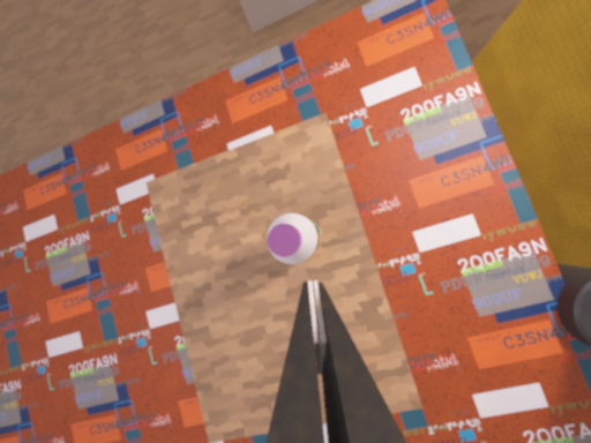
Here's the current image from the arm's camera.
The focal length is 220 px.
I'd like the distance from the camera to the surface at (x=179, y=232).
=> approximately 345 mm
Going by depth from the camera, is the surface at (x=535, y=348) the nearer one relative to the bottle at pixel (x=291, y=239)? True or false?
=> false
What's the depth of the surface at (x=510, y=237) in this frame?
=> approximately 268 mm
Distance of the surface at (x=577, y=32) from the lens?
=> approximately 351 mm
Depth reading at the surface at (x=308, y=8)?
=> approximately 1147 mm
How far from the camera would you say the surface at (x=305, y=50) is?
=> approximately 323 mm
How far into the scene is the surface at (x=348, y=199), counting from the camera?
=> approximately 303 mm
